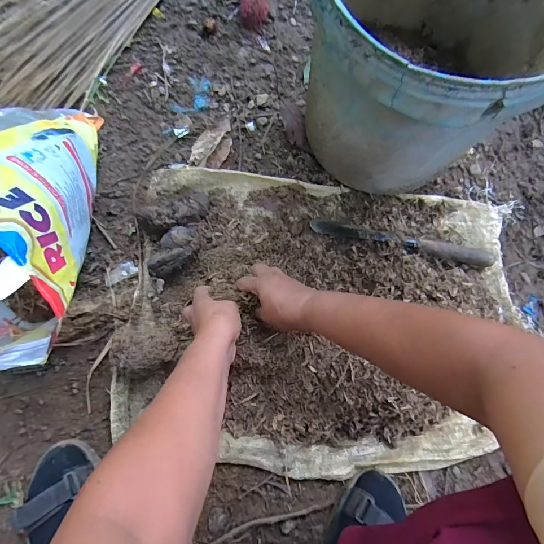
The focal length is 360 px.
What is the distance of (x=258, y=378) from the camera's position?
1.714 feet

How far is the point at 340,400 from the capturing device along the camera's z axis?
1.632ft

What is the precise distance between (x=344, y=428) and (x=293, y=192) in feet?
1.233

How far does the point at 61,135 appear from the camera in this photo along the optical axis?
51.6cm

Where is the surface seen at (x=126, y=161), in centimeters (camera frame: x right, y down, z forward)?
(-25.1, -19.0, 61.9)

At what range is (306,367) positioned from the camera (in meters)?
0.498

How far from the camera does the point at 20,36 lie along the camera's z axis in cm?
64.9

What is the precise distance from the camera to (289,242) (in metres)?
0.589

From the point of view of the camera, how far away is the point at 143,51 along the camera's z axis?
669 mm

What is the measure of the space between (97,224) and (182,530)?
484 mm

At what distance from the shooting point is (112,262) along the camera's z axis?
0.575m

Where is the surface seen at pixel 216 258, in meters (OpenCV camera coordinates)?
(-0.083, -0.020, 0.541)

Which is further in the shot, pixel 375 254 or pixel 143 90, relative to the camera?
pixel 143 90

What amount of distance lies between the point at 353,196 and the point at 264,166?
161mm

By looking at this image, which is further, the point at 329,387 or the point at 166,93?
the point at 166,93

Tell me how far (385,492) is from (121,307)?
1.496ft

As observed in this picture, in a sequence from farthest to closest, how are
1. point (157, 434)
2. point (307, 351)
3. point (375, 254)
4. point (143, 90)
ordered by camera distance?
point (143, 90)
point (375, 254)
point (307, 351)
point (157, 434)

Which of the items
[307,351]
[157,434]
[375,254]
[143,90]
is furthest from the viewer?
[143,90]

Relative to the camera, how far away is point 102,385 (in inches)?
21.02

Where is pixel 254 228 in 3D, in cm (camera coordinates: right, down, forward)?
(-2.8, -7.2, 58.9)

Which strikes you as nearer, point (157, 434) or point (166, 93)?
point (157, 434)

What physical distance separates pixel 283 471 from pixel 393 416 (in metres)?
0.172

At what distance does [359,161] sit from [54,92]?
0.539 metres
